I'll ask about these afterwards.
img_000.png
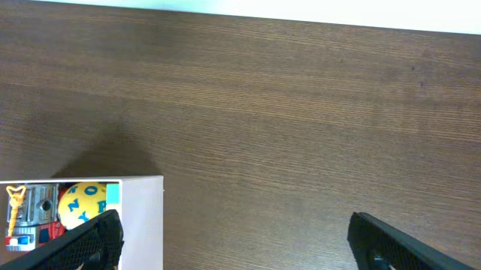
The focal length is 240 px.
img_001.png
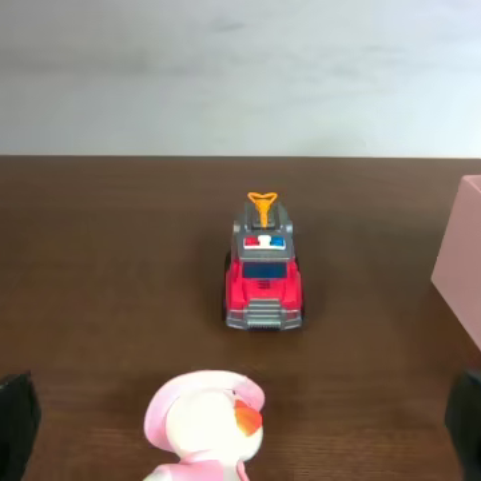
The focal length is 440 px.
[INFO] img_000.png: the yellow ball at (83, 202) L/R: left
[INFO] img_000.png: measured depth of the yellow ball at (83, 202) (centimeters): 29
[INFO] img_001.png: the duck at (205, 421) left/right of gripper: left
